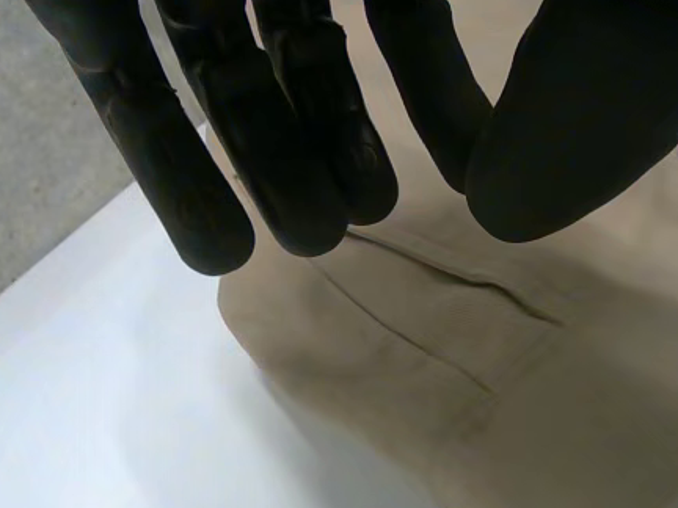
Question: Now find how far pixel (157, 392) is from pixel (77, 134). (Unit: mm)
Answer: 326

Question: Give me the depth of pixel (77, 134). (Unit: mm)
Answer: 584

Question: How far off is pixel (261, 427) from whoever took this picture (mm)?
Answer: 316

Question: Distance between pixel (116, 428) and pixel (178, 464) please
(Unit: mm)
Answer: 57

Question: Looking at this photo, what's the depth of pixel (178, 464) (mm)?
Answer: 316

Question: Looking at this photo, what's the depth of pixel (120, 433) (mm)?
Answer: 349

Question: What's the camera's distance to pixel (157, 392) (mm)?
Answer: 358

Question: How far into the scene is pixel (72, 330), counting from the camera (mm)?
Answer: 455

